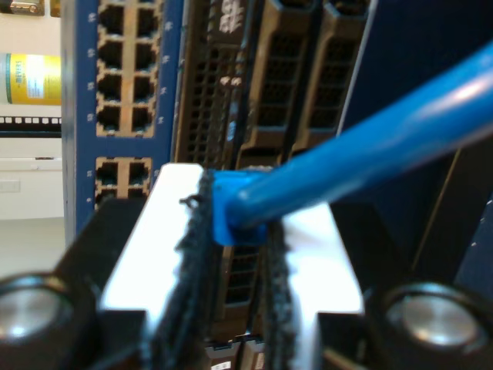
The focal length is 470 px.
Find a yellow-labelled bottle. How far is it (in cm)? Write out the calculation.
Pixel: (29, 77)
Edge pixels: (30, 55), (30, 104)
Span in the image = 104 - 55 = 49 px
True span: about 6.3 cm
Distance = focal length * true span / span in the image = 470 * 6.3 / 49 = 60.4 cm
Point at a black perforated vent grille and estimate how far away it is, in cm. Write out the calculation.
Pixel: (334, 79)
Edge pixels: (322, 128), (343, 40)
Span in the image = sqrt((343 - 322)^2 + (128 - 40)^2) = 90 px
True span: about 4.2 cm
Distance = focal length * true span / span in the image = 470 * 4.2 / 90 = 21.9 cm
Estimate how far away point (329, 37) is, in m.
0.210
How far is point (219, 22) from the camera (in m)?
0.195
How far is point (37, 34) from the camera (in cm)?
226.1
